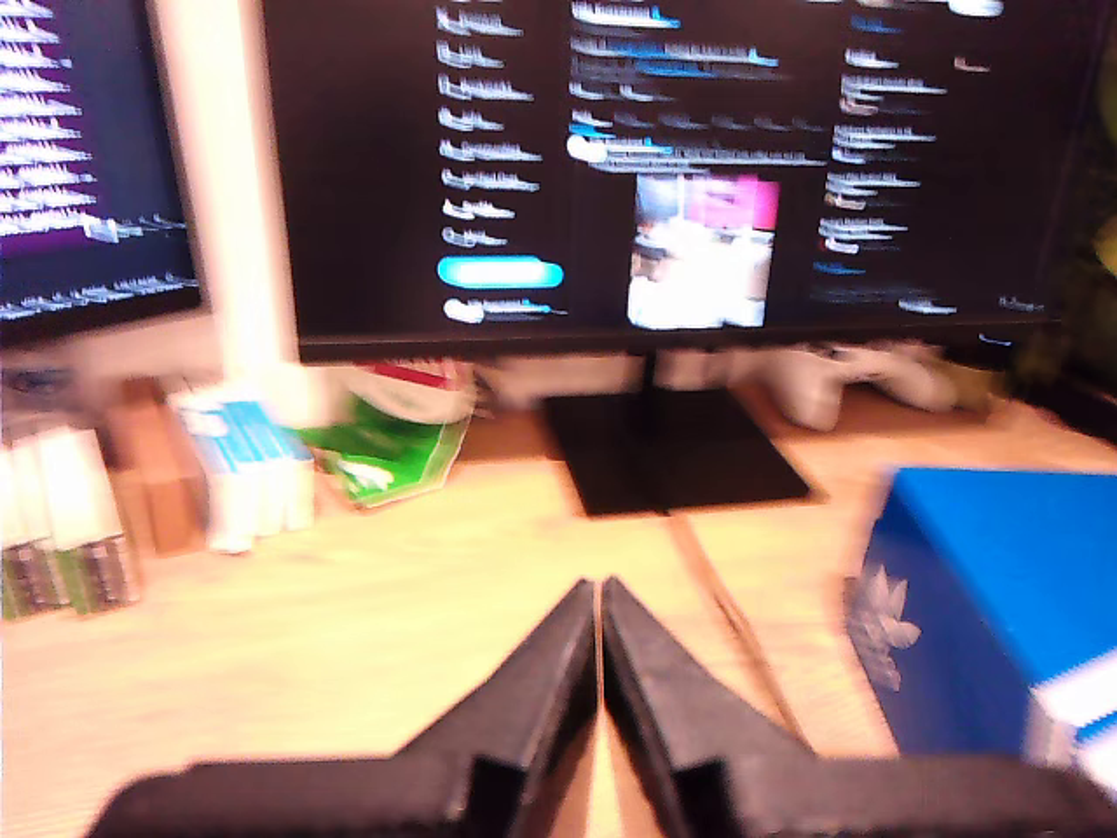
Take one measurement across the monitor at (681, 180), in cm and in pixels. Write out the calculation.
True span ≈ 52.2 cm
Opposite edges: (281, 180), (1067, 180)
Span in pixels = 1067 − 281 = 786 px
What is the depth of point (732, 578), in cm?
50.3
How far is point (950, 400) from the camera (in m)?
0.735
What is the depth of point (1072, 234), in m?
0.574
